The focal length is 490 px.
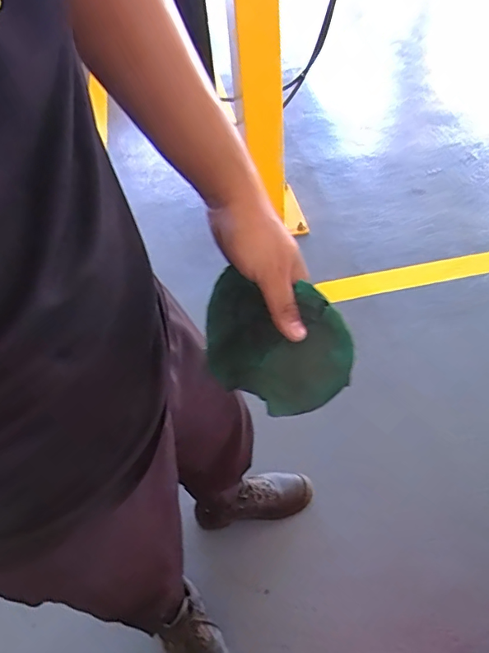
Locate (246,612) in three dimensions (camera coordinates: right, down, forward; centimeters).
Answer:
(0.6, 64.5, 109.1)

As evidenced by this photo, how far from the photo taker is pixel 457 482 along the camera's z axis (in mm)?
1388

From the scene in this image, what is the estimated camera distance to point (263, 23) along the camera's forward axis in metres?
1.50

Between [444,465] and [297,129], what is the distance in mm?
1961

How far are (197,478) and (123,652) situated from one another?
48.2 cm

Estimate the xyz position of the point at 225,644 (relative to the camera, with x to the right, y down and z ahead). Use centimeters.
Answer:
(-3.8, 67.5, 102.8)

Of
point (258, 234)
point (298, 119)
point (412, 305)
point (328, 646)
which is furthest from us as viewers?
point (298, 119)

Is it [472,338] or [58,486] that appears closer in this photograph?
[58,486]

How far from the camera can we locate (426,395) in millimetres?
1524

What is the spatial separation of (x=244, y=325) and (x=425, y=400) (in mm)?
1232

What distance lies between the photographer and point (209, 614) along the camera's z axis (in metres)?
1.07

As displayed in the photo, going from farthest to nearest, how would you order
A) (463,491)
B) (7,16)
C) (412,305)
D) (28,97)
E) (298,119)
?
(298,119) → (412,305) → (463,491) → (28,97) → (7,16)

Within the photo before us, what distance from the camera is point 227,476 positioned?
92.9cm

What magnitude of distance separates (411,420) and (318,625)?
654 millimetres

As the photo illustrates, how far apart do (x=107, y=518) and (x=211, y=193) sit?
327mm

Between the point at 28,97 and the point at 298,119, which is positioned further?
the point at 298,119

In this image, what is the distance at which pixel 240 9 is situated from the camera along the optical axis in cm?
144.1

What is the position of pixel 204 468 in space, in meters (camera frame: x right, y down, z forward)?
(-0.067, 0.245, 0.843)

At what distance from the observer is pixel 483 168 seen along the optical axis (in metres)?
2.18

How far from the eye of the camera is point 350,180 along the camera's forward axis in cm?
220.8

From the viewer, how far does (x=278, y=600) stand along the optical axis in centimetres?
111.9

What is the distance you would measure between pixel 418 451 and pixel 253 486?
574 millimetres

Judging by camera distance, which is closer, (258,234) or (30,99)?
(30,99)
